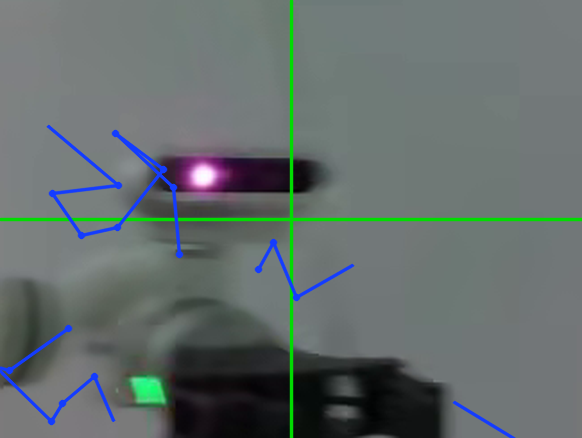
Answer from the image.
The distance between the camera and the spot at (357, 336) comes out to 84 centimeters.
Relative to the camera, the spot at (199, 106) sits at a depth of 84 centimeters.
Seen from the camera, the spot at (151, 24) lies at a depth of 84 centimeters.
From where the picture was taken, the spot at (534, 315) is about 84 centimeters away.
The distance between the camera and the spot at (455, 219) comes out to 84 centimeters.
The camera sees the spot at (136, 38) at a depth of 84 centimeters.
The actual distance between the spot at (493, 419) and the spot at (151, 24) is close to 40 centimeters.
